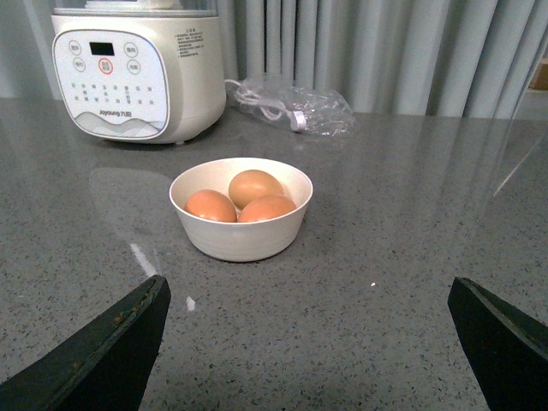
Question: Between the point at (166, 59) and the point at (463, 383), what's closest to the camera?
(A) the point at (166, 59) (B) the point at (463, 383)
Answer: (B) the point at (463, 383)

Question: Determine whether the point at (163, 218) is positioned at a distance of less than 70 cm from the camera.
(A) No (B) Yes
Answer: (B) Yes

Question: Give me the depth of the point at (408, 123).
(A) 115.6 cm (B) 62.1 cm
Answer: (B) 62.1 cm

